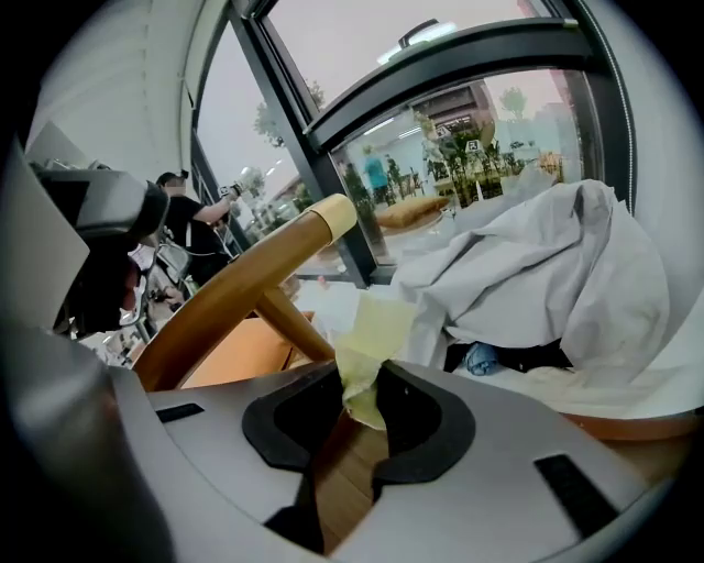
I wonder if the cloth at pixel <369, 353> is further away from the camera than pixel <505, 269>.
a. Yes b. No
b
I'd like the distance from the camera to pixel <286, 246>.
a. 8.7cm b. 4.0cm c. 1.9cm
a
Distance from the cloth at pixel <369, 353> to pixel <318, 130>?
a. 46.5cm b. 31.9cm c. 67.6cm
c
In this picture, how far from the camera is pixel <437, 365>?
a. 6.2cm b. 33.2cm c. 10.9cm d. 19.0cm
b
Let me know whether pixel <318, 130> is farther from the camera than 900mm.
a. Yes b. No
b
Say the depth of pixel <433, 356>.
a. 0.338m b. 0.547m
a
